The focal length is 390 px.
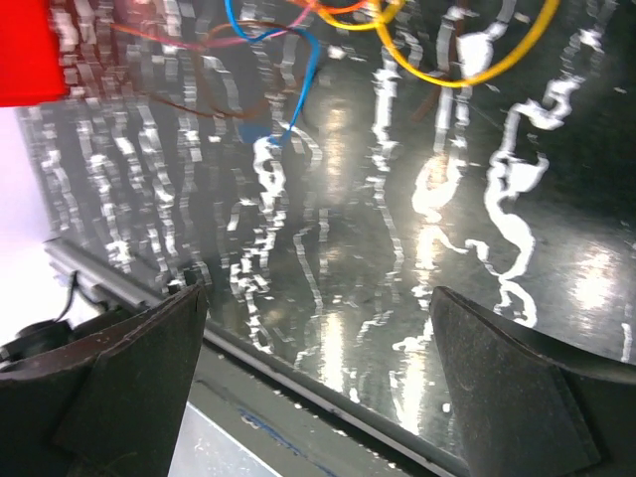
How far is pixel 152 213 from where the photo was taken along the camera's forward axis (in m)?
0.424

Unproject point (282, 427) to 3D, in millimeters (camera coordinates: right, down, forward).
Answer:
(-40, 188, 393)

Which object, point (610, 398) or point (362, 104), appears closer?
point (610, 398)

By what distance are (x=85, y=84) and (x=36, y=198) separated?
362 millimetres

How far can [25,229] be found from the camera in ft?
2.270

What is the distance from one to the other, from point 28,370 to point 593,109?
8.10 inches

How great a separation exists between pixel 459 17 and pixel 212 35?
183 millimetres

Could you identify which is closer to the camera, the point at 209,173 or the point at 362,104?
the point at 362,104

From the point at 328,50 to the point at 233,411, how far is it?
39.4 centimetres

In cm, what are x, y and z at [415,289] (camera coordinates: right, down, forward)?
(5.9, 2.9, 24.4)

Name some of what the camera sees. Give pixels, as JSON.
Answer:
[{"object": "yellow cable", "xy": [477, 80]}, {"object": "blue cable", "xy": [312, 62]}]

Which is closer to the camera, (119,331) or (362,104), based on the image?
(119,331)

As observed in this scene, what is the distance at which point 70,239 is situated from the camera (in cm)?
62.5

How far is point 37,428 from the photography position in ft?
0.200

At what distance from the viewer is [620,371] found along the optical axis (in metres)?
0.068

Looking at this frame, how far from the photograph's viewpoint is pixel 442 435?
0.270 metres

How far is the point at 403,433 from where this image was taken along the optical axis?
0.305 metres

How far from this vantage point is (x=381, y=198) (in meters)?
0.238
